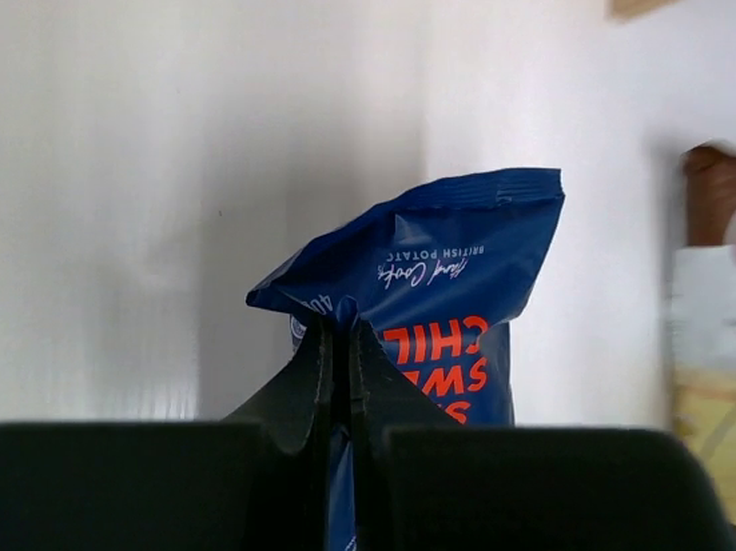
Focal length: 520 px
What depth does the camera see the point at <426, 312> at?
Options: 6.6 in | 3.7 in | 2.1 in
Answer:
6.6 in
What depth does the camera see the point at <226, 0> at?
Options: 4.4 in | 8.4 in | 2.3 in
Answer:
8.4 in
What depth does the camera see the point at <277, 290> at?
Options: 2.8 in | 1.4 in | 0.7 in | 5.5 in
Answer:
5.5 in
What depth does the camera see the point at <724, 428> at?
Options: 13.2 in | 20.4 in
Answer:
13.2 in
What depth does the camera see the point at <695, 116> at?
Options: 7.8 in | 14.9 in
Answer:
14.9 in
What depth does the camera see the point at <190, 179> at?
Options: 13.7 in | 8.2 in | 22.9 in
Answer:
8.2 in
